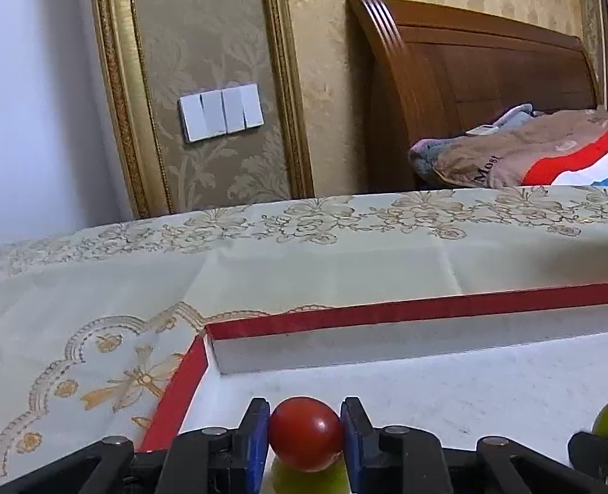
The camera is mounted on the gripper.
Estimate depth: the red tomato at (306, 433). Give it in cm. 12.9
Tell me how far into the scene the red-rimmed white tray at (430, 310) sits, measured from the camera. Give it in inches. 9.5
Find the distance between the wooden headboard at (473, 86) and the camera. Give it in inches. 51.1
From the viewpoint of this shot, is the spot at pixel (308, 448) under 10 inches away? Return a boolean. true
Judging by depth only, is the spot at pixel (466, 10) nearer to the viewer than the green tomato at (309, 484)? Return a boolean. false
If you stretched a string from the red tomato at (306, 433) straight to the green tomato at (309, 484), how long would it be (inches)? 1.2
